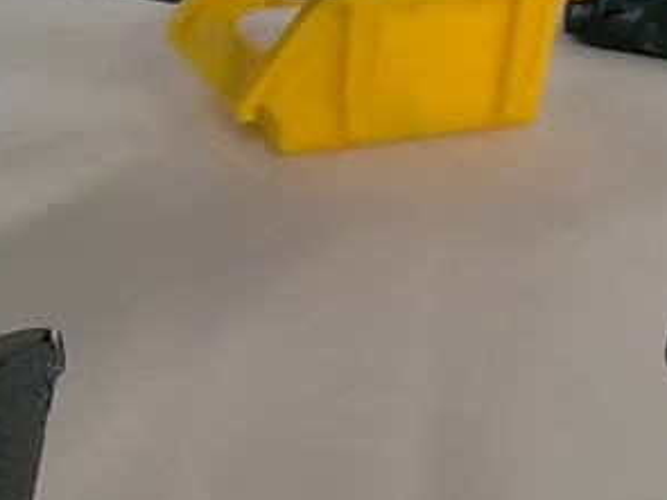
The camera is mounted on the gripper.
How far into the scene is the point at (141, 186), counting from the camera, in cm? Roughly is fine.
39
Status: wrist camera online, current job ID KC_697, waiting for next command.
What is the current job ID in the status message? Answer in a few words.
Job ID KC_697
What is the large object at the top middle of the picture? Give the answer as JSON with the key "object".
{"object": "plastic bin"}
What's the z-distance of the bin at (394, 55) from the camera, in cm? Roughly is fine.
42
Work out how far the point at (204, 130) is from the camera's viewpoint. (Unit: cm) Roughly is fine.
44
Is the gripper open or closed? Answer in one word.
Open
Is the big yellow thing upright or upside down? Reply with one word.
Upright
